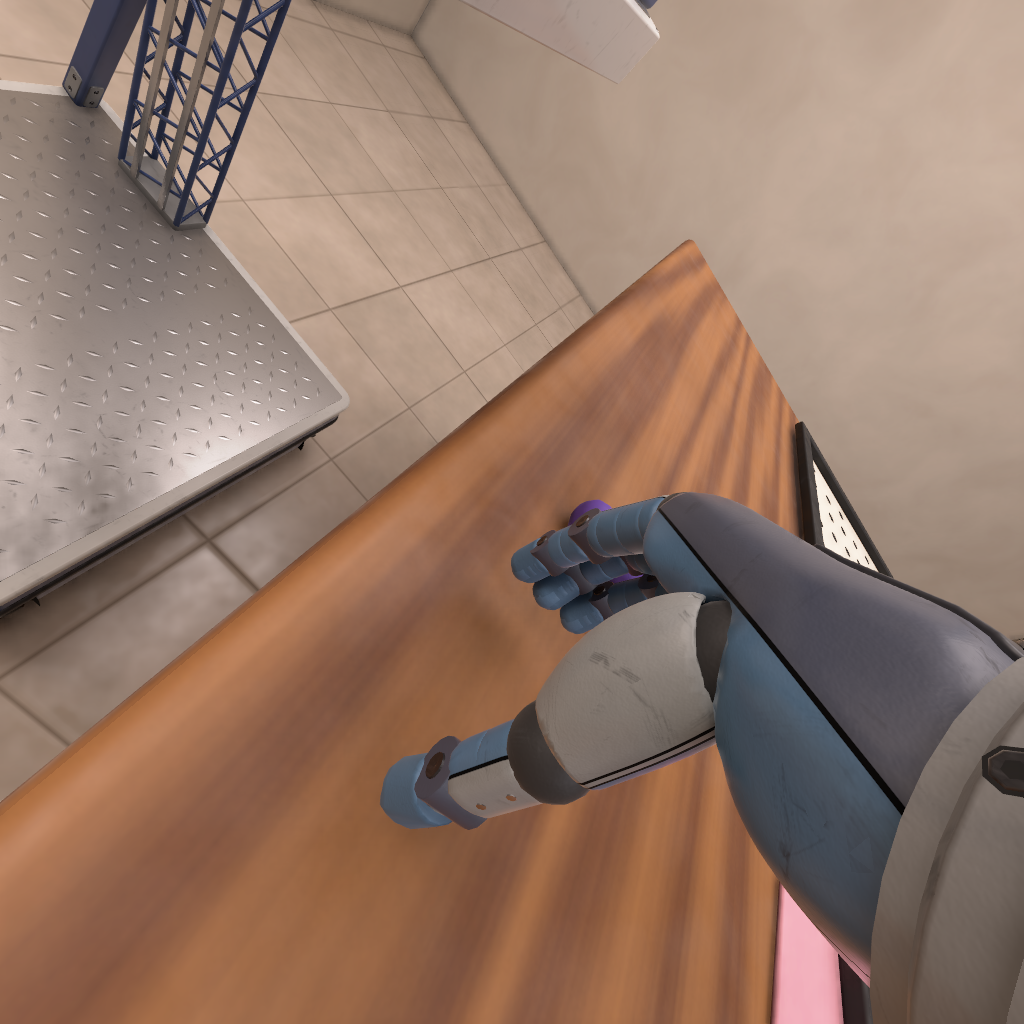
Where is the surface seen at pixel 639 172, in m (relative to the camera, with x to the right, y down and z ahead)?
(0.536, -1.428, 1.995)

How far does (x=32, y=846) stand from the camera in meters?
0.090

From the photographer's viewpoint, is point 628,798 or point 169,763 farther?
point 628,798

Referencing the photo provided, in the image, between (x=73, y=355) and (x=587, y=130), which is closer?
(x=73, y=355)

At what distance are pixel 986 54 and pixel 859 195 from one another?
16.61 inches

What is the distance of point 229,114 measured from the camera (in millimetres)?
1181

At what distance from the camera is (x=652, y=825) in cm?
21.1

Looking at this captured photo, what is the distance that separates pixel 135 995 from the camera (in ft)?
0.301

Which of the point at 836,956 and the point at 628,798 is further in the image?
the point at 836,956

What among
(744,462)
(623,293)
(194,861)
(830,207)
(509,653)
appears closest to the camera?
(194,861)

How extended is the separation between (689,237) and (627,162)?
40.3cm

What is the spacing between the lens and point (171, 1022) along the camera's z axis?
3.68 inches

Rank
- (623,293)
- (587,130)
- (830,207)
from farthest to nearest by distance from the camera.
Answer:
(587,130) > (830,207) > (623,293)

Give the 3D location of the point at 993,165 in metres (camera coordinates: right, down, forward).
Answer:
(1.615, -1.162, 1.592)

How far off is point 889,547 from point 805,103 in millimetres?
1982

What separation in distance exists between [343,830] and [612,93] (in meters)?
2.530

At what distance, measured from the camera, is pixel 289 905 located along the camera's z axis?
4.44 inches

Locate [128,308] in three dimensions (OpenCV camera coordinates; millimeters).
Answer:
(-546, -290, 676)

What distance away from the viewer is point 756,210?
1.906 metres

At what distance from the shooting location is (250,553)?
0.844 metres

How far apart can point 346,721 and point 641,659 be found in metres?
0.099

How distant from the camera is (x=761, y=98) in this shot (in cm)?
173.0

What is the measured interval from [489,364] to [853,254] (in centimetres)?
152.9
